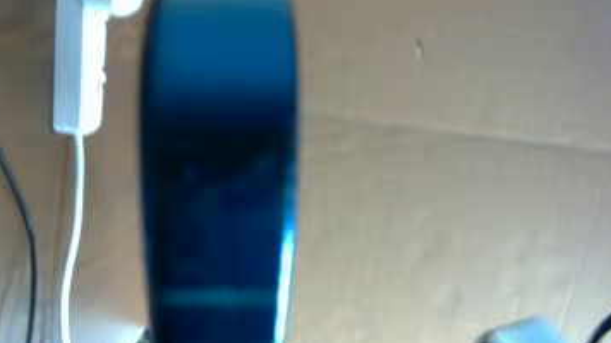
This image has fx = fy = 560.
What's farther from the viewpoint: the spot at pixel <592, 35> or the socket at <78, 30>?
Looks like the spot at pixel <592, 35>.

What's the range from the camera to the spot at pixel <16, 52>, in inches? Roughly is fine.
Estimated at 15 in.

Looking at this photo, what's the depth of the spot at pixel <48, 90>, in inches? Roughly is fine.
17 in from the camera.

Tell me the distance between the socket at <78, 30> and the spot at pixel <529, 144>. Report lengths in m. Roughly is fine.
About 0.69 m, straight-line.

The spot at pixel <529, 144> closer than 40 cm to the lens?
no

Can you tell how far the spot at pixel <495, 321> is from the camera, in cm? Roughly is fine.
Around 94 cm.

